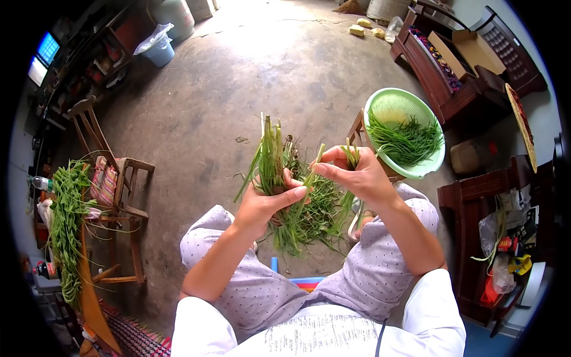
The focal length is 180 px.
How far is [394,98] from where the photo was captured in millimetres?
551

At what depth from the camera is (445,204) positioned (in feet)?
2.468

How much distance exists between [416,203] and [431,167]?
23.0cm

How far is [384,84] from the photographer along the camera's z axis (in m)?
0.982

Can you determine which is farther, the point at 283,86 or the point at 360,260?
the point at 283,86

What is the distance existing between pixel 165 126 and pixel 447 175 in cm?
186.7

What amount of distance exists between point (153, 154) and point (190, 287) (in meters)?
0.987

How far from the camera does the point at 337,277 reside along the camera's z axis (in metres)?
0.508

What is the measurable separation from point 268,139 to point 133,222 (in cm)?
109.9

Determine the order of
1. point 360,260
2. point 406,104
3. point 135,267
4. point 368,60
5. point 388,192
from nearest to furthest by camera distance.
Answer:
point 388,192, point 360,260, point 406,104, point 135,267, point 368,60

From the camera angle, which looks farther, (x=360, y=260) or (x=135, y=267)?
(x=135, y=267)

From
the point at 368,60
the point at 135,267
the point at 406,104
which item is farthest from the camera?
the point at 368,60

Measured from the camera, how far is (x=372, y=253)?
407 mm

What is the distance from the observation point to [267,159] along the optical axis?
0.809ft

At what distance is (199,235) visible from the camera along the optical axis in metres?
0.371

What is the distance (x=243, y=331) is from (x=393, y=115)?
88.9 centimetres

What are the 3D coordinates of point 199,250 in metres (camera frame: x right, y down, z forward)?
(-0.191, 0.155, 0.340)

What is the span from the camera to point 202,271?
27.3 cm

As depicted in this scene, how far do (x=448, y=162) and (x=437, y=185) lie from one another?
0.277m

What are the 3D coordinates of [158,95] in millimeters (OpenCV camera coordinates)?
(-976, -629, 1018)

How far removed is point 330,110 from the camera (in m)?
0.936

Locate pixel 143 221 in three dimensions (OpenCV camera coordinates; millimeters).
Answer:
(-853, 254, 812)

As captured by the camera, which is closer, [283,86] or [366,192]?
[366,192]
